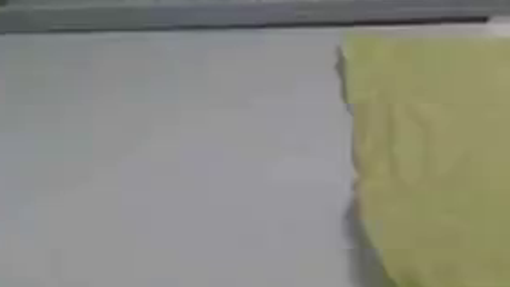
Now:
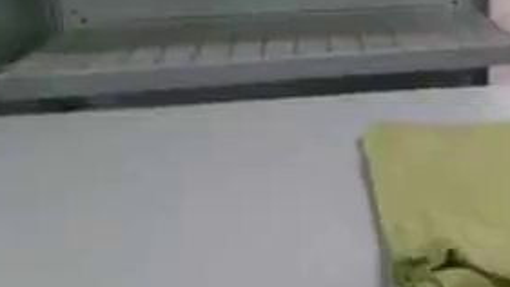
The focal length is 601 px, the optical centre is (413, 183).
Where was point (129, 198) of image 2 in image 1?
[104, 107]
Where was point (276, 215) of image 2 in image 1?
[239, 124]
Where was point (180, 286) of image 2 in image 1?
[139, 176]
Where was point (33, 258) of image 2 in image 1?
[7, 151]
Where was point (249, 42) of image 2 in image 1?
out of view
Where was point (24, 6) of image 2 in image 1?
out of view
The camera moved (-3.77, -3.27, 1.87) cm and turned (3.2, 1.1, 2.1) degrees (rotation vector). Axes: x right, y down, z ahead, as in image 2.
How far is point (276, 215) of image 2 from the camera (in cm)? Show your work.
In image 1: (239, 124)
Lens distortion: small
Corrected for the turn = (239, 124) rotated by (-3.2, -1.1, -2.1) degrees = (226, 164)
Shift in y = 164 - 215 = -51 px
Pixels from centre = 164 - 183 = -19 px
Depth = (focal length * move down - pixels from centre * move ahead) / shift = (601 * (-3.27) - (-19) * 1.87) / (-51) = (-1965.27 - (-35.53)) / (-51) = -1929.74 / (-51) = 37.8 cm
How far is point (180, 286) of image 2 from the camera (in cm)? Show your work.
In image 1: (139, 176)
Lens distortion: small
Corrected for the turn = (139, 176) rotated by (-3.2, -1.1, -2.1) degrees = (125, 220)
Shift in y = 220 - 286 = -66 px
Pixels from centre = 220 - 183 = 37 px
Depth = (focal length * move down - pixels from centre * move ahead) / shift = (601 * (-3.27) - 37 * 1.87) / (-66) = (-1965.27 - 69.19) / (-66) = -2034.46 / (-66) = 30.8 cm
